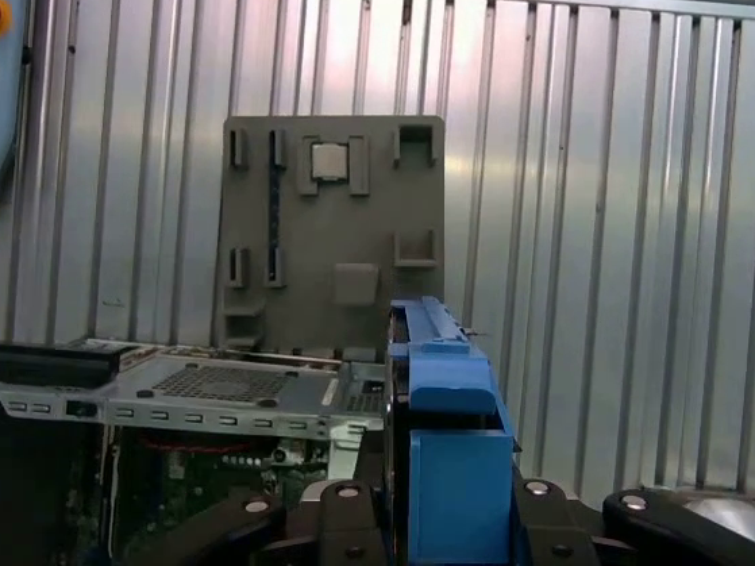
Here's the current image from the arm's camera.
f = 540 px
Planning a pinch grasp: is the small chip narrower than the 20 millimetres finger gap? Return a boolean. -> False
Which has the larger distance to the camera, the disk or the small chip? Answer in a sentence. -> The small chip is the more distant one.
